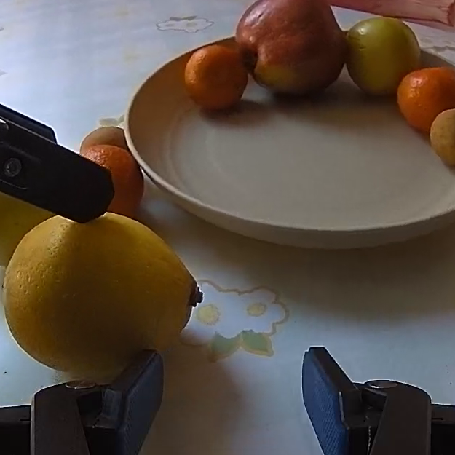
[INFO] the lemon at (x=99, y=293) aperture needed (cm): 5.1
